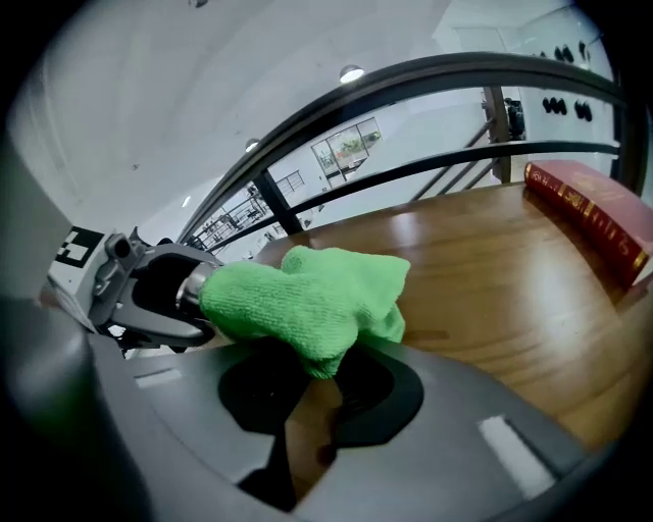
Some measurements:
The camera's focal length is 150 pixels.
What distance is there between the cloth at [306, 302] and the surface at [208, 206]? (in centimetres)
79.5 centimetres.
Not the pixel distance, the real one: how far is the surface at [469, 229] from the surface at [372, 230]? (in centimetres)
16.2 centimetres.
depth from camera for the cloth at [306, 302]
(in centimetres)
6.4 centimetres.
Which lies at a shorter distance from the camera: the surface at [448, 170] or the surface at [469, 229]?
The surface at [469, 229].
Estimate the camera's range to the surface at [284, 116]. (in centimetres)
378.1 centimetres.
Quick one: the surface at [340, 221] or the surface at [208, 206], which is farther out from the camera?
The surface at [208, 206].
